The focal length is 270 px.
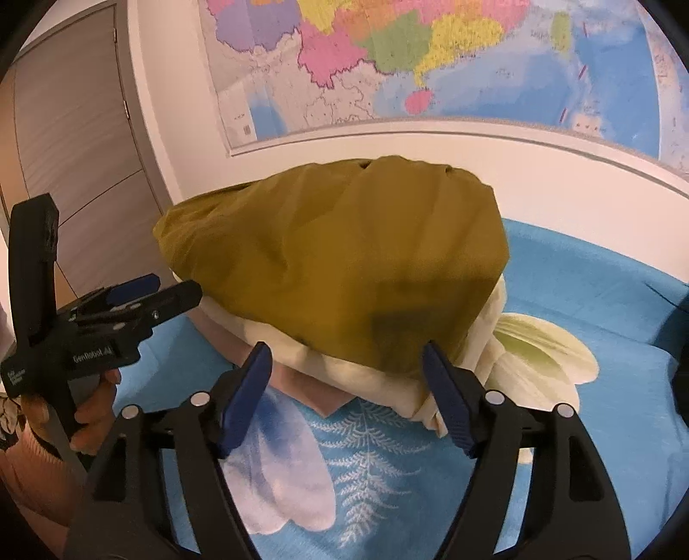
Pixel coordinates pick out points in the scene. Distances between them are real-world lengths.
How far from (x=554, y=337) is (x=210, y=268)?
293 millimetres

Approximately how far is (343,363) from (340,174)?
6.18 inches

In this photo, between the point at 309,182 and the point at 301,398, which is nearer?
the point at 301,398

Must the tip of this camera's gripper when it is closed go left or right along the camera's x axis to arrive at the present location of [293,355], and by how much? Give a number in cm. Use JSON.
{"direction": "left", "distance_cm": 3.5}

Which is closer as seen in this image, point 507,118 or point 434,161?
point 507,118

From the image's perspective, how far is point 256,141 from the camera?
0.458 meters

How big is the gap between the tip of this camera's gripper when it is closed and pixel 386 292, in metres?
0.039

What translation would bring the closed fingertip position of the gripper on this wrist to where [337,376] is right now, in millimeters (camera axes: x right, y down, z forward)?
(-6, 24, 31)

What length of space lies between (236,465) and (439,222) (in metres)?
0.226

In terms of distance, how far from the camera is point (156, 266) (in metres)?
1.004

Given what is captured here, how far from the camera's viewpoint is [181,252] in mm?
255

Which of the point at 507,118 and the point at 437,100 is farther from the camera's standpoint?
the point at 437,100

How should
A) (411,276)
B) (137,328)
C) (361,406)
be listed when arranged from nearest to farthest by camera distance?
(137,328) → (411,276) → (361,406)

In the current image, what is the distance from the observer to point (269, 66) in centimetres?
31.6

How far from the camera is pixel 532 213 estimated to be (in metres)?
0.221

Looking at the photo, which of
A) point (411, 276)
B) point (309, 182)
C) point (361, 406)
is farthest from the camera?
point (309, 182)

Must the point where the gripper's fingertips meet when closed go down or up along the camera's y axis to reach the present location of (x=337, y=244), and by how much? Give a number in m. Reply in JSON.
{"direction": "up", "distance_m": 0.057}

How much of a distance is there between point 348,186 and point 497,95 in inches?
6.87

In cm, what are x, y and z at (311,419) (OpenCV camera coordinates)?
(-2.4, 10.1, 17.2)

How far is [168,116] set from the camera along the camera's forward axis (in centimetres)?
69.6

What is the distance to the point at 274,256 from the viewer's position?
0.167 meters

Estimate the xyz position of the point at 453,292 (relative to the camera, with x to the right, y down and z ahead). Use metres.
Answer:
(0.060, 0.007, 0.139)

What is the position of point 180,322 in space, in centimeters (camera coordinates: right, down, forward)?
(-20.9, 5.4, 28.9)

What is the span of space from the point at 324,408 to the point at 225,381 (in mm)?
104

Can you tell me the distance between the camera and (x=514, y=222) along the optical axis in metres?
0.241

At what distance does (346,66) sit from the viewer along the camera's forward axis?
0.822 feet

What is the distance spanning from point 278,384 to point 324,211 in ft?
0.436
